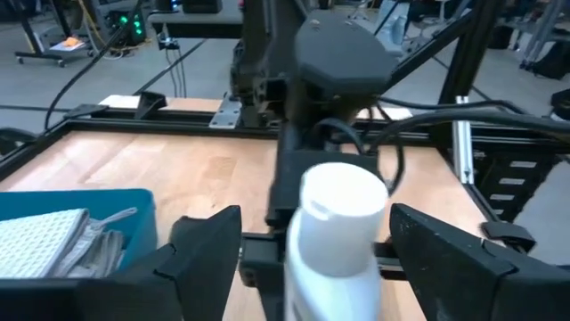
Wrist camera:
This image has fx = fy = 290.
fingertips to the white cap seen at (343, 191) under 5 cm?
yes
